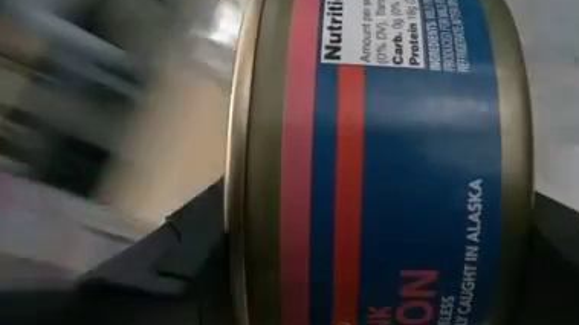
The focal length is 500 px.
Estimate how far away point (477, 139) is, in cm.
7.4
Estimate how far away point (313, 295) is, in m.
0.075
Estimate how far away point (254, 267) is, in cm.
7.4
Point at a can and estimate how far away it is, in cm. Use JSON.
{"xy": [378, 177], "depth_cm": 7.2}
